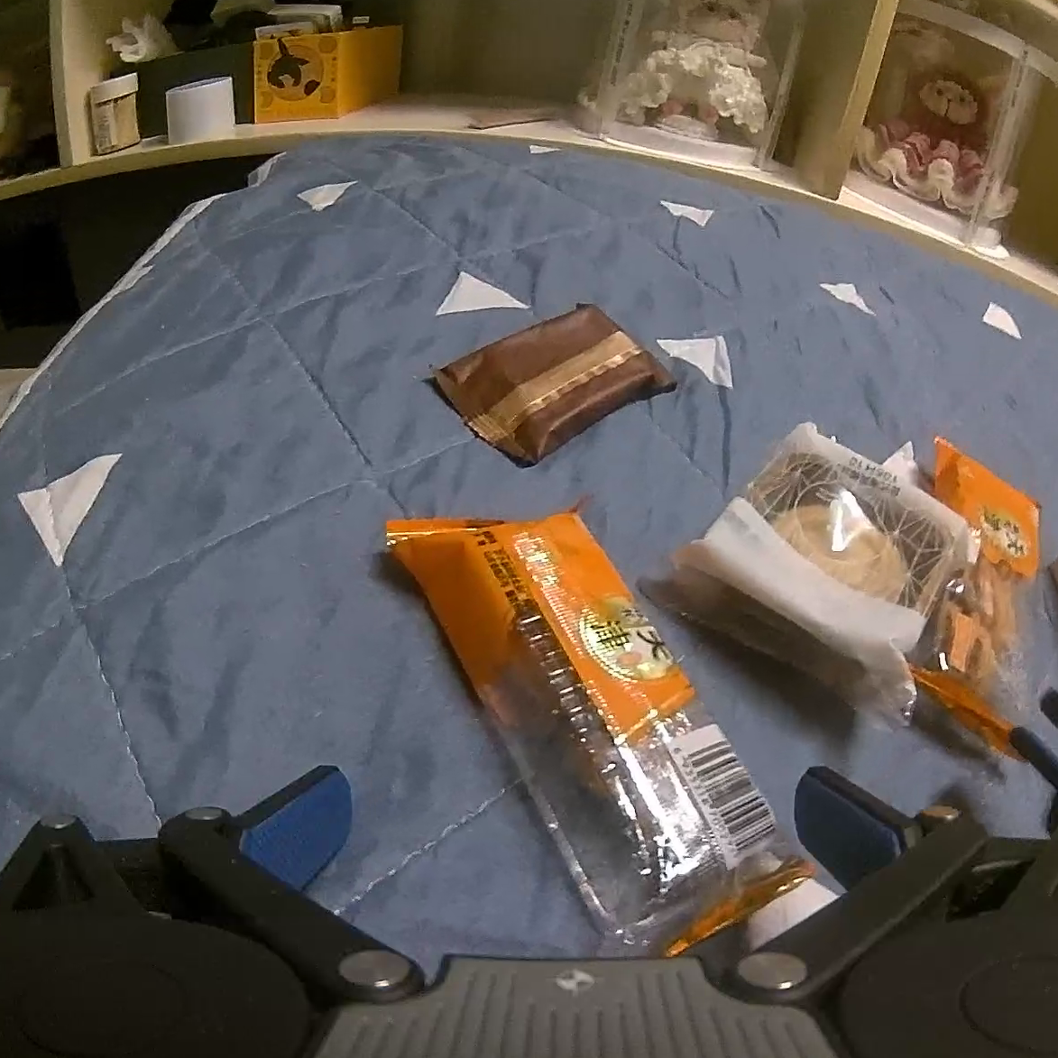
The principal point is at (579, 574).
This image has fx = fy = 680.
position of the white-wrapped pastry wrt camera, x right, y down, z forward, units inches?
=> 2.9, -0.6, 7.3
